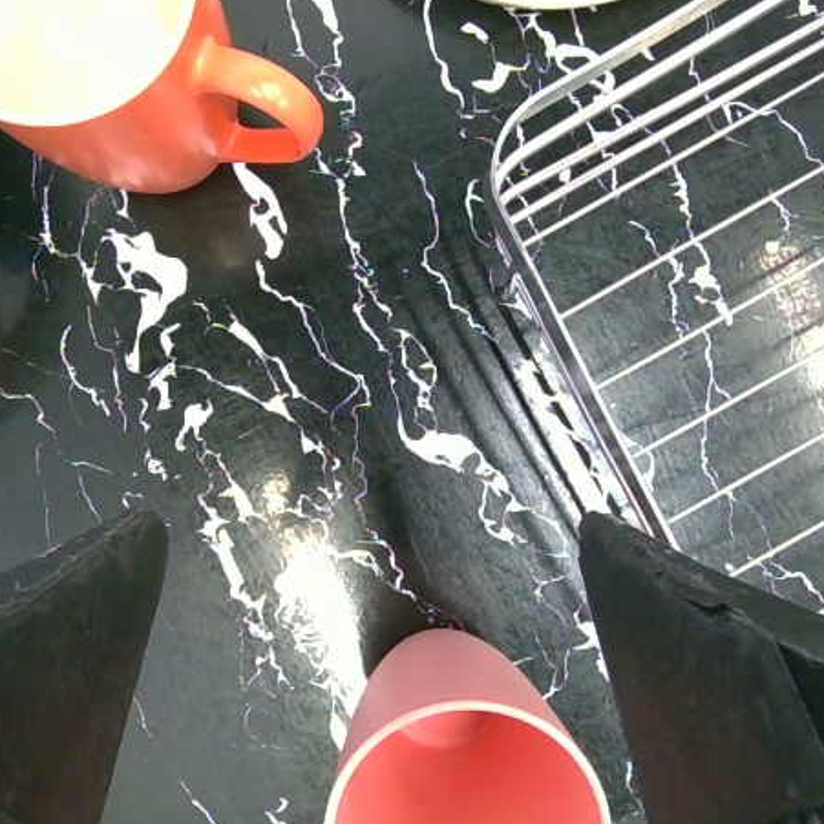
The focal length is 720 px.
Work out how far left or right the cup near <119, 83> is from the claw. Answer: Around 7.0 cm to the left.
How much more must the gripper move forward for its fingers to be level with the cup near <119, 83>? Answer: Still 11.2 cm.
